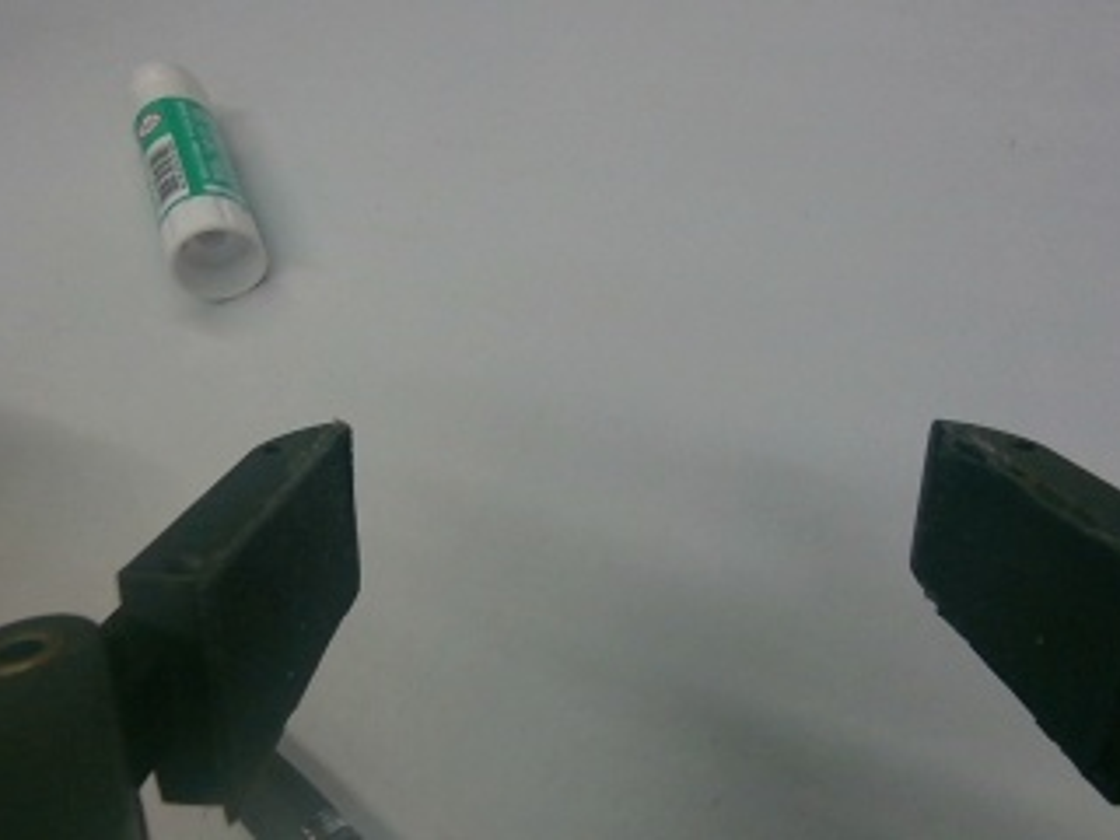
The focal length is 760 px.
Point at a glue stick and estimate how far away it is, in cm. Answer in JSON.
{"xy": [197, 176], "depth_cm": 21.1}
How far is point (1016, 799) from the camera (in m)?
0.120
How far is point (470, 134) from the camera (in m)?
0.241
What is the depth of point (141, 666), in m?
0.064
